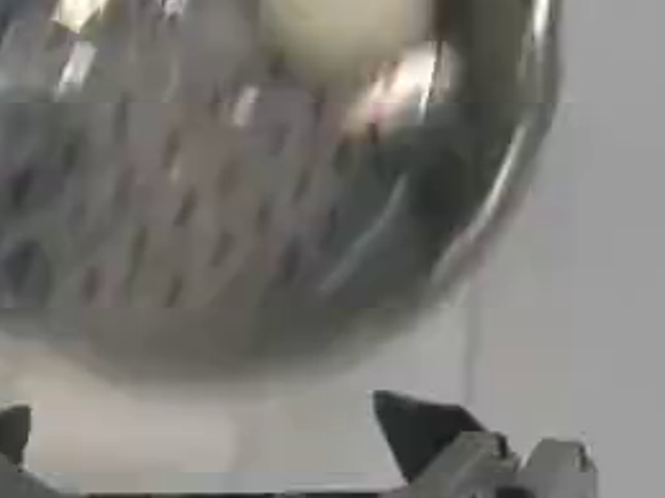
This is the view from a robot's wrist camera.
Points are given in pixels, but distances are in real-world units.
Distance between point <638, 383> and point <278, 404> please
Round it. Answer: 27 cm
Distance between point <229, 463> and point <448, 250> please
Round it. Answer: 24 cm
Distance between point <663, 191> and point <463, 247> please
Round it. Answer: 37 cm
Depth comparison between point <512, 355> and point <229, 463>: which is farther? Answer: Point <512, 355>
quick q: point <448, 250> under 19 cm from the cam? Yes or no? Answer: No
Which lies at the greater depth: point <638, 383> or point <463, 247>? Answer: Point <638, 383>
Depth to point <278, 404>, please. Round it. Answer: 52 cm
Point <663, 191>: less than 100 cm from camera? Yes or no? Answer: Yes
